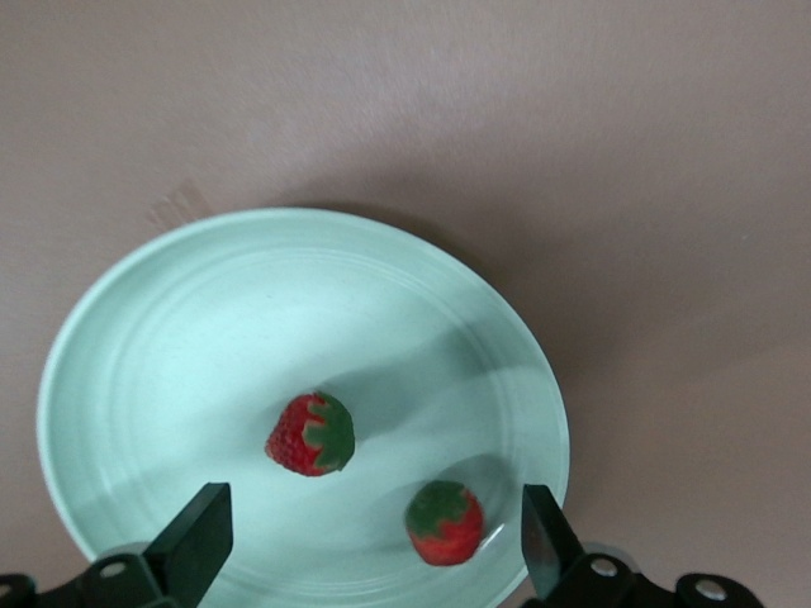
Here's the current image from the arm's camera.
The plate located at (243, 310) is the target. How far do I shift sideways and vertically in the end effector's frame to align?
5.2 centimetres to the left, then 6.0 centimetres up
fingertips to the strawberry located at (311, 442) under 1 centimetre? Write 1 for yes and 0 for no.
0
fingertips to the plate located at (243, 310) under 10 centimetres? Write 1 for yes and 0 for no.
1
